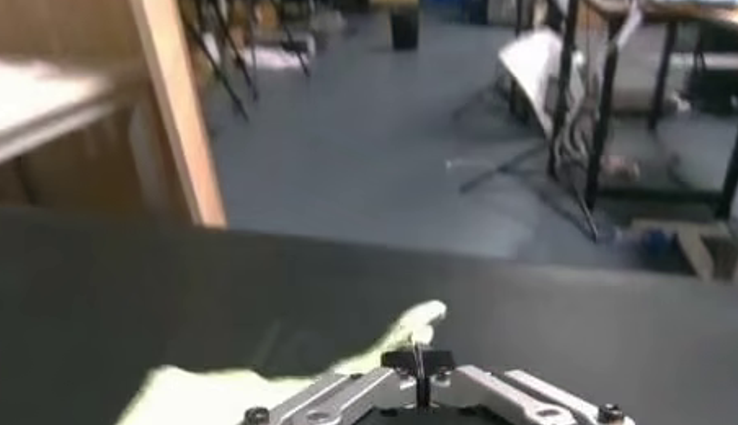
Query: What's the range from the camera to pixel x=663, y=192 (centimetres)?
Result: It's 208.7 cm away.
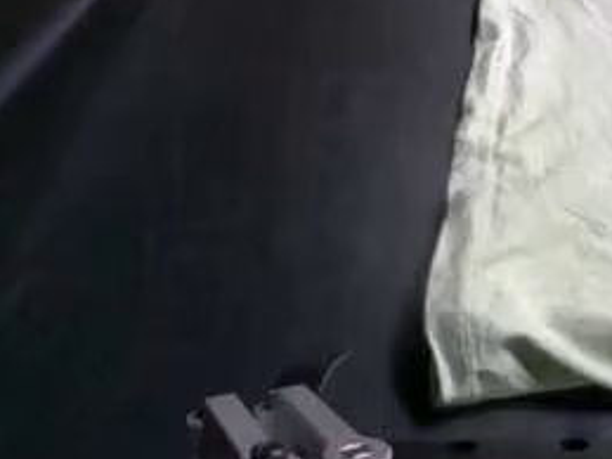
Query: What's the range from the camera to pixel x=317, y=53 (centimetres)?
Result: It's 39.2 cm away.
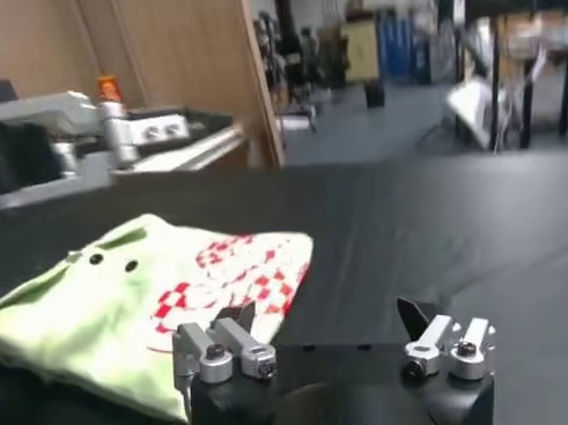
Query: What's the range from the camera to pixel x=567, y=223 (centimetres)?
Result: It's 43.7 cm away.
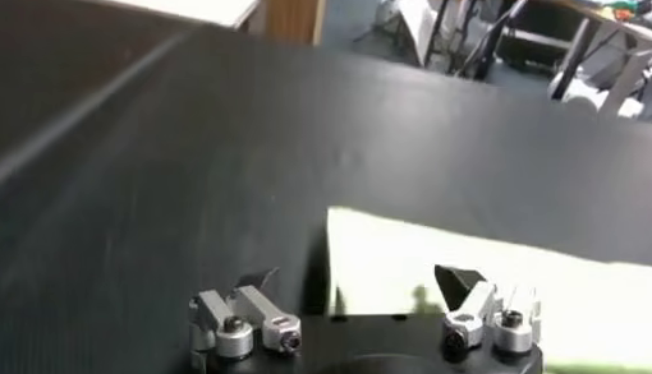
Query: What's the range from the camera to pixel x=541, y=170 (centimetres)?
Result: It's 42.3 cm away.
